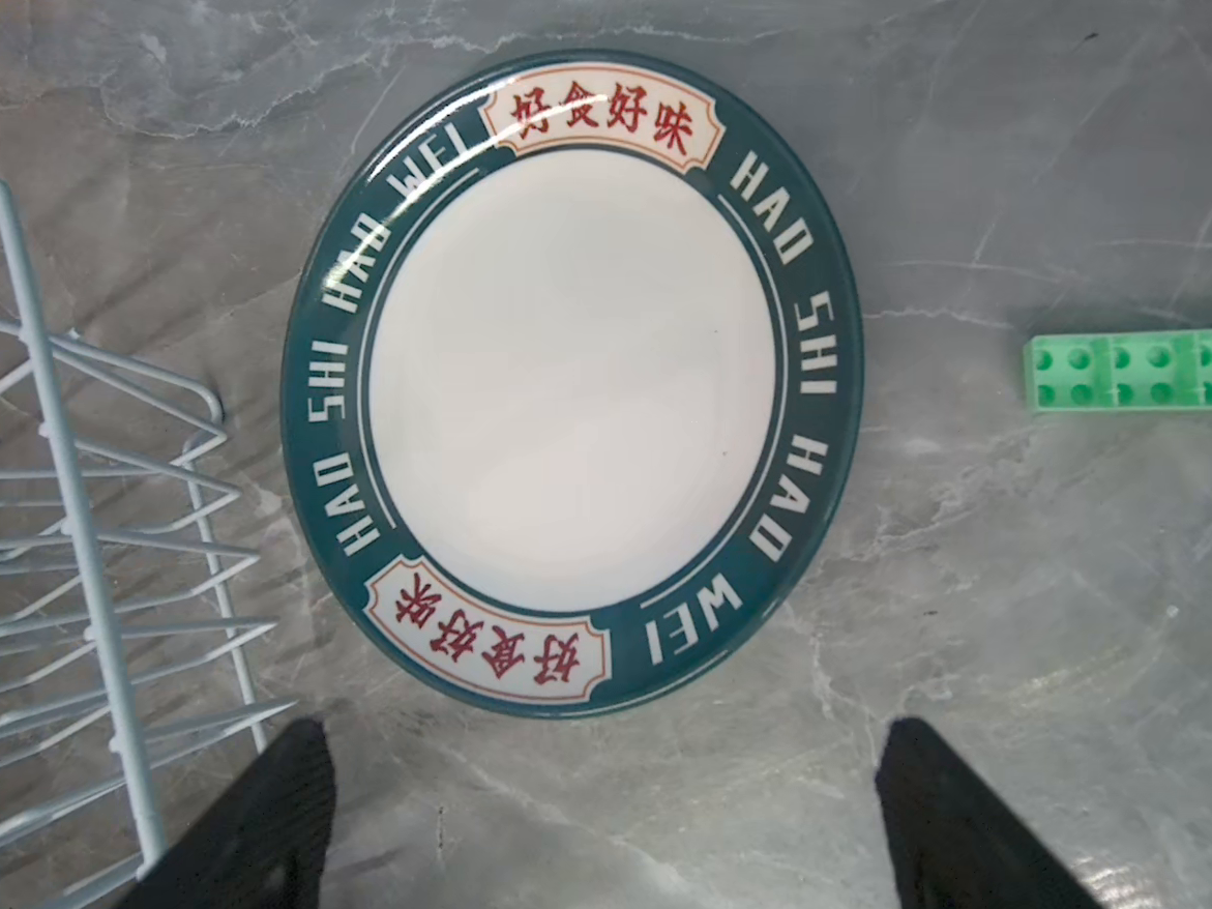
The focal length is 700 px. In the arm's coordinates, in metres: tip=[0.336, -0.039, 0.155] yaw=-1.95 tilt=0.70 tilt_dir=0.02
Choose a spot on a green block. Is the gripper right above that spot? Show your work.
Green block: at (1157, 367)
Going straight down, the gripper lands at: (730, 615)
Offset right in the picture ≈ 0.116 m
Offset up in the picture ≈ 0.062 m
Picture right, in the arm's axes = (cos(yaw), sin(yaw)) = (cos(-1.95), sin(-1.95)) = (-0.370, -0.929)
Picture up, in the arm's axes = (-sin(yaw), cos(yaw)) = (0.929, -0.370)
Move = offset right * picture right + offset up * picture up = 0.116 * (-0.370, -0.929) + 0.062 * (0.929, -0.370) = (0.015, -0.131) m
New position = tip + move = (0.336, -0.039) + (0.015, -0.131) = (0.351, -0.170) m
Length of the move = sqrt(0.015^2 + (-0.131)^2) = 0.132 m
Lined up (within 0.02 m)? 0.132 >= 0.02, so no
